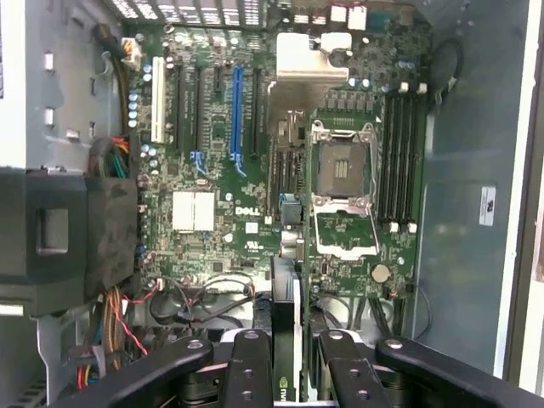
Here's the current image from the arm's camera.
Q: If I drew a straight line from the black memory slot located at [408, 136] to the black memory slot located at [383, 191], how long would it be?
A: around 6.6 centimeters
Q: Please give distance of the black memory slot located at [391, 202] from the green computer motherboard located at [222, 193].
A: around 18.6 centimeters
